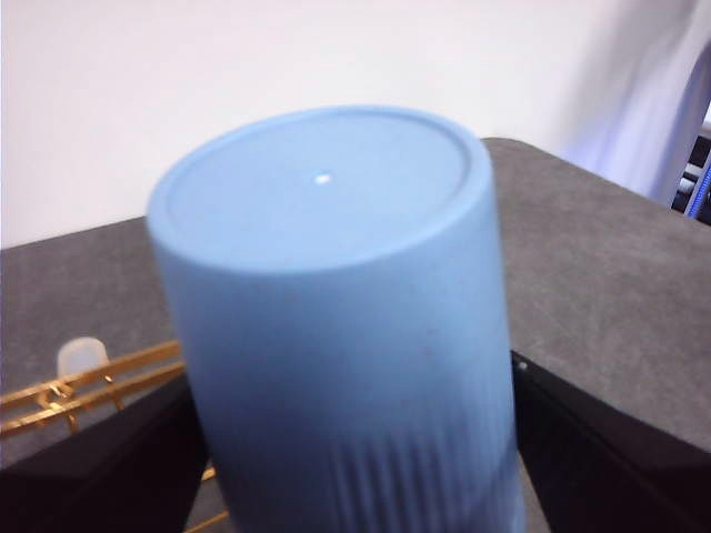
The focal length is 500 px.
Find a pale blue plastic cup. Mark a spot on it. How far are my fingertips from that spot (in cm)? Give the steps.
Where the fingertips would meet: pixel (363, 369), depth ~ 13.3 cm
Pale blue plastic cup: pixel (327, 247), depth ~ 7.2 cm
Forward = object depth - fingertip depth = 7.2 - 13.3 = -6.1 cm
Right of the fingertips ~ -0.5 cm
Down from the fingertips ~ -3.0 cm
Distance = sqrt(forward**2 + right**2 + down**2) = sqrt((-6.1)**2 + (-0.5)**2 + (-3.0)**2) = 6.8 cm
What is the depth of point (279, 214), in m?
0.078
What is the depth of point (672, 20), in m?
0.873
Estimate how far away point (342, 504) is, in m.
0.086
